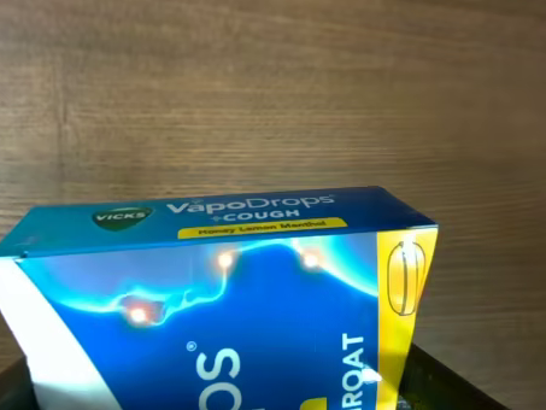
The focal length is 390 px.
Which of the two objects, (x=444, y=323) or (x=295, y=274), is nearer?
(x=295, y=274)

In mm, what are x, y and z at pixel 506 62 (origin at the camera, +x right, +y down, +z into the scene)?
(134, -82, 235)

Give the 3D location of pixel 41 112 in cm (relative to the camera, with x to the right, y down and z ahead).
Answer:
(-10.4, -4.1, 16.6)

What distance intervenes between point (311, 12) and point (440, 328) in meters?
0.19

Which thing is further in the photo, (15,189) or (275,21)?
(275,21)

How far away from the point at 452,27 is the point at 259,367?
0.732 ft

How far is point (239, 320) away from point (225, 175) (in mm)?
133

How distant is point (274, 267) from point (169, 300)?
18mm

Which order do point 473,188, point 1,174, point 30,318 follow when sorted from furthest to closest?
1. point 473,188
2. point 1,174
3. point 30,318

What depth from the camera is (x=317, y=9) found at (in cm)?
19.9

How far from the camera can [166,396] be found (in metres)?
0.07

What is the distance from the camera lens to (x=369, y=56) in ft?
0.69

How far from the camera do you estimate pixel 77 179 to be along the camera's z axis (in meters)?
0.17

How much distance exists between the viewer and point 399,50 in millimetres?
214

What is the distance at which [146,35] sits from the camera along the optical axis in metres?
0.18

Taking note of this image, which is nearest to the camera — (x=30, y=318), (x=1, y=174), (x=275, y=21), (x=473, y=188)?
(x=30, y=318)

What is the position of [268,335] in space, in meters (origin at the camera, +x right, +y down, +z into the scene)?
(-0.001, 0.023, 0.068)

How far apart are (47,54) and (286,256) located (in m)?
0.16

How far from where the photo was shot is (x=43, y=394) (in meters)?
0.07

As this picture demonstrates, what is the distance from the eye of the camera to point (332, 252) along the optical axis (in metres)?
0.07

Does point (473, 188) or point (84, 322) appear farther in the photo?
point (473, 188)

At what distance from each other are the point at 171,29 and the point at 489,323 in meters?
0.25

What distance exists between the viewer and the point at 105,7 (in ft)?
0.56
